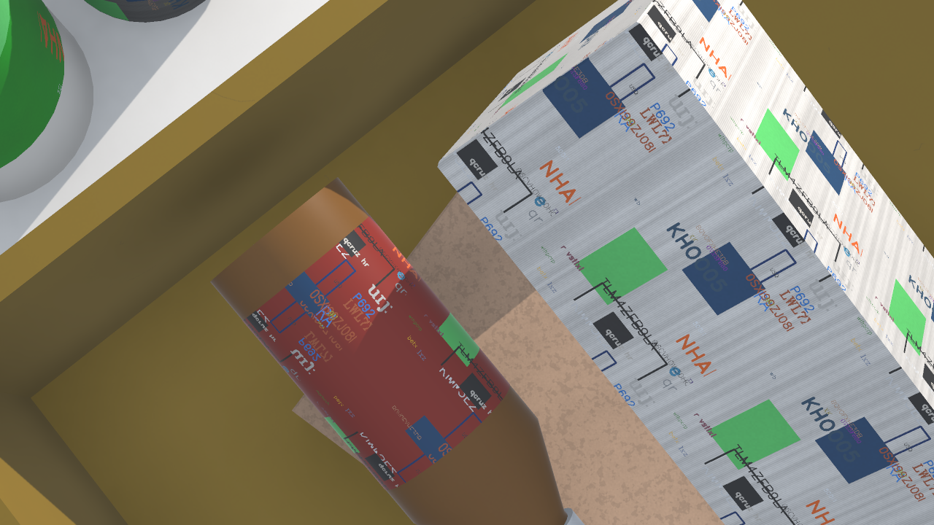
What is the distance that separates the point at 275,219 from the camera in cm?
53.3

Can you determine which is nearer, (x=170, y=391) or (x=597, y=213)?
(x=597, y=213)

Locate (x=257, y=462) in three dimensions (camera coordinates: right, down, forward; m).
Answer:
(-0.072, 0.069, 0.521)

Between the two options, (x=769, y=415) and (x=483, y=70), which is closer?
(x=769, y=415)

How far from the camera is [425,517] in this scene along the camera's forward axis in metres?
0.447

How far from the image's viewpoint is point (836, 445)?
0.388 metres

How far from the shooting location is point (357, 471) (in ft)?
1.706

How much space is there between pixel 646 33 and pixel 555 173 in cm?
4.5

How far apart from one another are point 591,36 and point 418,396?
11.6cm

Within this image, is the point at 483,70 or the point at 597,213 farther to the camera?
the point at 483,70

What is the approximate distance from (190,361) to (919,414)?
257 mm

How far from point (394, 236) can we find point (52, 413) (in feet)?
0.437

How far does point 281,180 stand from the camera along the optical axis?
51.0 cm

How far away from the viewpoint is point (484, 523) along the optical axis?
0.444m

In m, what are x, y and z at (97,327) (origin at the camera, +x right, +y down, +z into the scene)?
(-0.124, 0.022, 0.505)

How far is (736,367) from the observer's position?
1.271 ft

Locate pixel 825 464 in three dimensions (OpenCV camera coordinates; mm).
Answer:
(93, 52, 392)

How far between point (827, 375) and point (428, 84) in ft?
0.693

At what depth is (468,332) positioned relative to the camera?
0.493 metres

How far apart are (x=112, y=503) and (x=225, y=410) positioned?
0.050m

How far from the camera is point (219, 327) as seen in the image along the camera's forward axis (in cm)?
52.7
